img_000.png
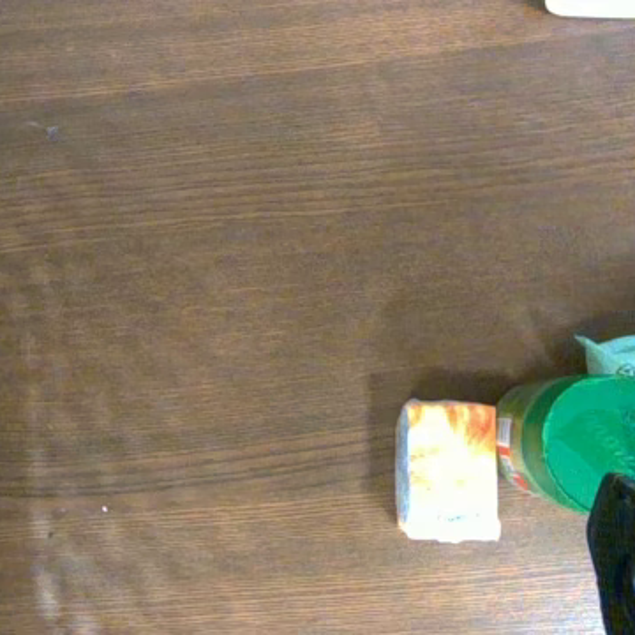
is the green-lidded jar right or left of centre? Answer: right
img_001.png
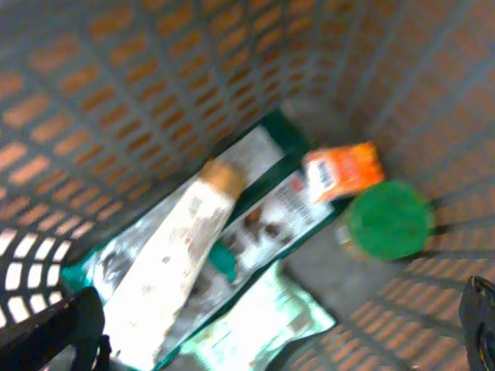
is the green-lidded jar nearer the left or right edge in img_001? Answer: right
